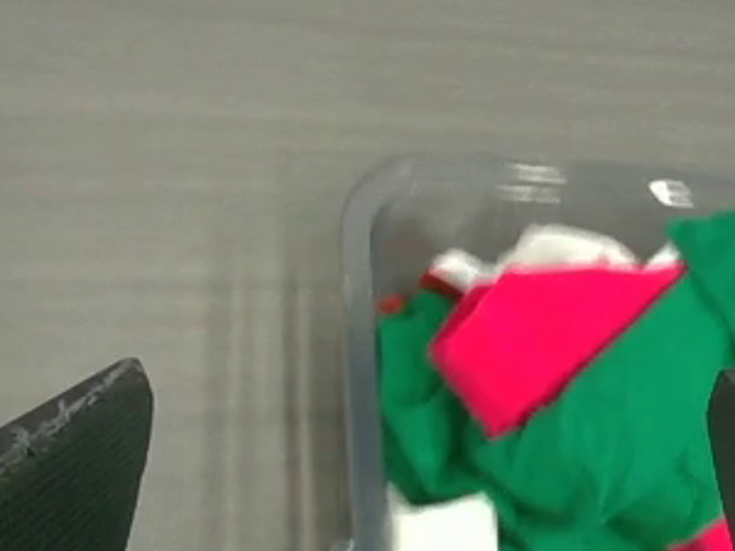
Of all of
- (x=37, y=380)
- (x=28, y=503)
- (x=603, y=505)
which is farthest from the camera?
(x=37, y=380)

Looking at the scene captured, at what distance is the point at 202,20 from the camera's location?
52.2cm

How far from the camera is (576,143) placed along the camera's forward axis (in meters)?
0.55

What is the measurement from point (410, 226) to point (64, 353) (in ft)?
0.54

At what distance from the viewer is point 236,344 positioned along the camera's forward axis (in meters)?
0.46

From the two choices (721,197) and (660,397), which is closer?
(660,397)

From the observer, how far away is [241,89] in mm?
511

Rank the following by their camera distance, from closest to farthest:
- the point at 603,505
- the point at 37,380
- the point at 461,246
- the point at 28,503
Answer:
the point at 28,503 → the point at 603,505 → the point at 37,380 → the point at 461,246

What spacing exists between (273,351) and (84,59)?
0.582 feet

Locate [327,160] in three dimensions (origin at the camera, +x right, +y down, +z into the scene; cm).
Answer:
(-2.0, -6.0, 50.6)

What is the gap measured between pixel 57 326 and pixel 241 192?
0.11 metres

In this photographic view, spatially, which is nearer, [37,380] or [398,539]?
[398,539]

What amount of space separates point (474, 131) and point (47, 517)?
1.456 feet

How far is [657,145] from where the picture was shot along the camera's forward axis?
560 millimetres

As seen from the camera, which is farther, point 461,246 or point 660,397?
point 461,246

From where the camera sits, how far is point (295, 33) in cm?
53.3

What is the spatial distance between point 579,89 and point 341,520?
0.29 meters

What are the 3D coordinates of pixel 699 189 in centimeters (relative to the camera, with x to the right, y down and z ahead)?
(15.9, -4.1, 44.9)

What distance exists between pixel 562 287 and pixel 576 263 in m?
0.04

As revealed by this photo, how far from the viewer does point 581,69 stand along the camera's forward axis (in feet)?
1.86

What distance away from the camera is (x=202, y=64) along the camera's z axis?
511mm

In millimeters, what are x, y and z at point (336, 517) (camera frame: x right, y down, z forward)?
(-13, 109, 437)

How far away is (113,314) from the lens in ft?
1.48
